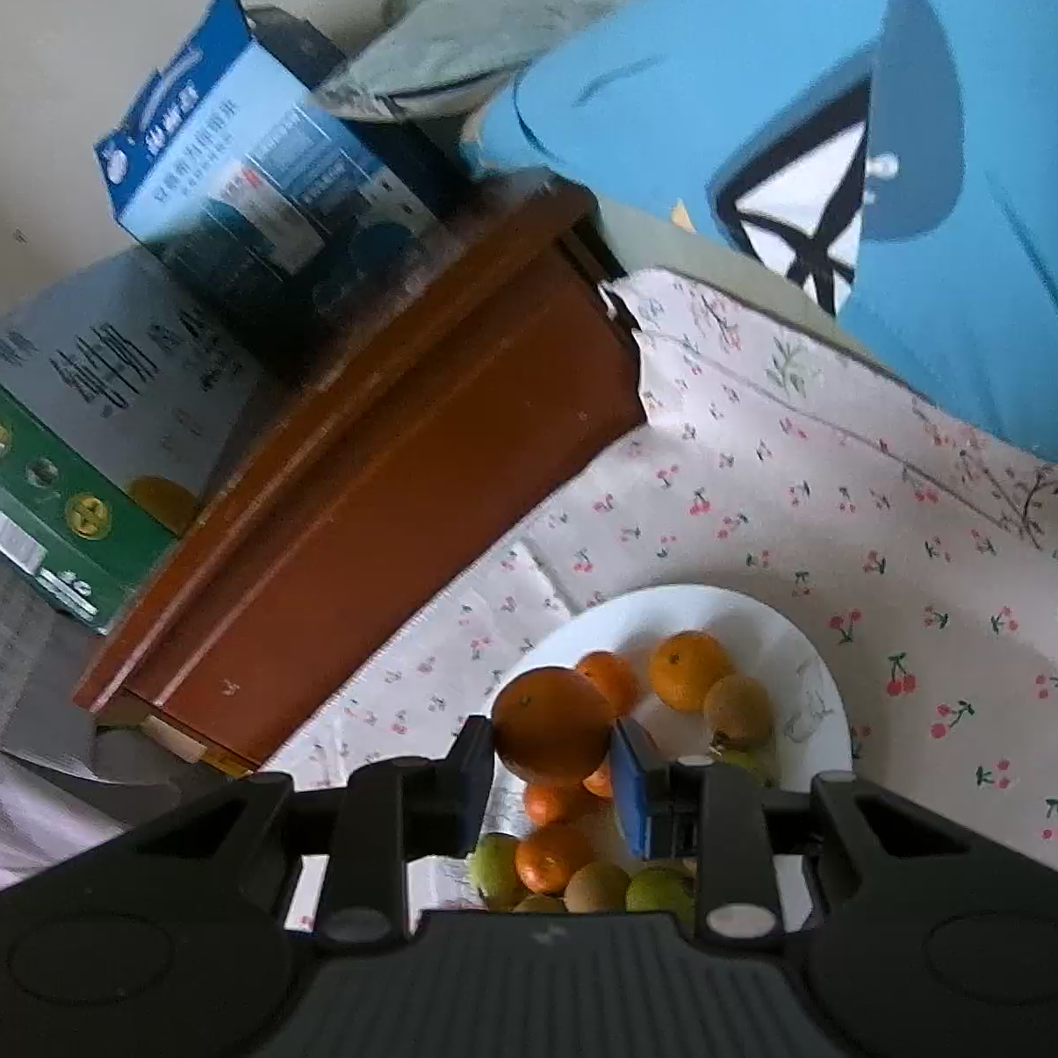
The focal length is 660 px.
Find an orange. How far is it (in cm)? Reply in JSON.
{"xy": [690, 660], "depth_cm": 25.3}
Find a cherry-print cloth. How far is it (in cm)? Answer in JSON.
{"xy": [1037, 648], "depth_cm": 18.6}
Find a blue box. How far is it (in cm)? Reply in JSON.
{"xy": [271, 205], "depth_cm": 45.3}
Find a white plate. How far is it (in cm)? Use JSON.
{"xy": [768, 648], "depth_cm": 25.5}
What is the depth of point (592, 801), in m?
0.262
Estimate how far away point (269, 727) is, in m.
0.465
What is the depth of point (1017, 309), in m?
0.113
